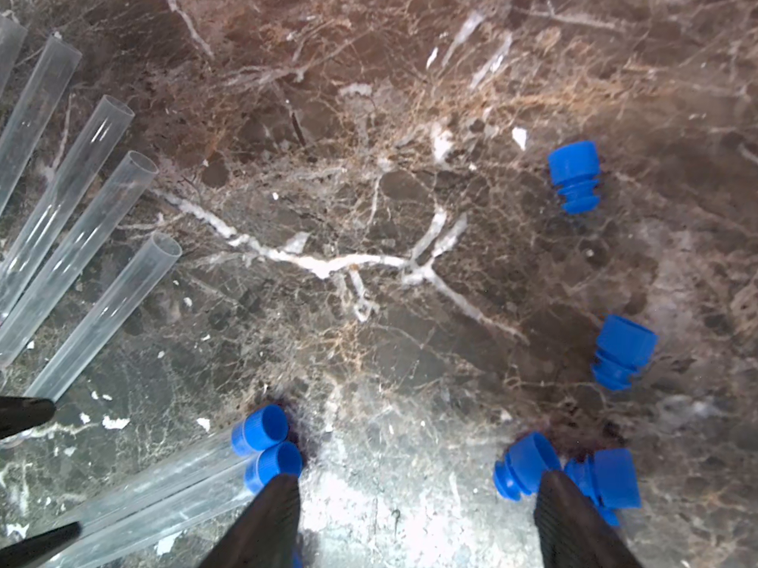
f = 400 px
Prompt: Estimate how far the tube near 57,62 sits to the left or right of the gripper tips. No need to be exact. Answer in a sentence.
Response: The TCP must translate sideways to align with the tube near 57,62, by 0.22 m to the left.

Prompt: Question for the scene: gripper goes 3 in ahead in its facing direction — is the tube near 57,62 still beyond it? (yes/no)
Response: Yes.

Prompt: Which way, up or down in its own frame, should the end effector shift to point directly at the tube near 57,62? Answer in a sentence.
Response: In the end effector's frame, pointing straight at the tube near 57,62 requires the gripper to move up.

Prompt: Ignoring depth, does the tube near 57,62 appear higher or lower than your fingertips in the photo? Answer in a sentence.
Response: In the photo, the tube near 57,62 appears higher than the fingertips.

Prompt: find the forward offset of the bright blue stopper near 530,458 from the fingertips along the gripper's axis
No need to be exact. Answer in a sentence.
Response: Projected onto the approach axis, the distance from the fingertips to the bright blue stopper near 530,458 comes to 0.03 m.

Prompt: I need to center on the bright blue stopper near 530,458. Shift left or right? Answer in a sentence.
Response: With respect to the fingers, the bright blue stopper near 530,458 is located on the right.

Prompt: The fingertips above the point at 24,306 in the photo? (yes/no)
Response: No.

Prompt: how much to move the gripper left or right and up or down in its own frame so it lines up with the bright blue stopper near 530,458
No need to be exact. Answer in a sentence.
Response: To center the bright blue stopper near 530,458 on the tool axis, the gripper moves 0.04 m to the right and 0.02 m down.

